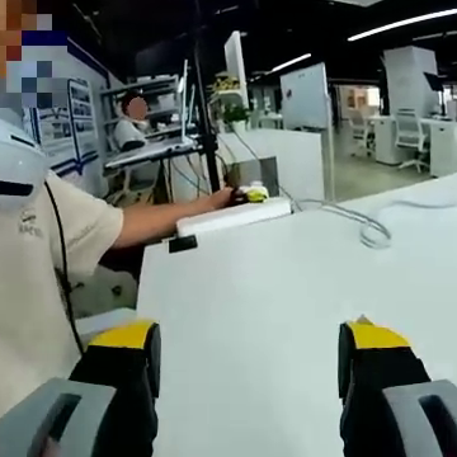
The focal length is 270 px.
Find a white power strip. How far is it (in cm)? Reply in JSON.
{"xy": [273, 207], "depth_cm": 54.1}
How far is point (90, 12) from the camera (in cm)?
240.1
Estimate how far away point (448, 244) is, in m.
0.334
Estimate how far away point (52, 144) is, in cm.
203.1
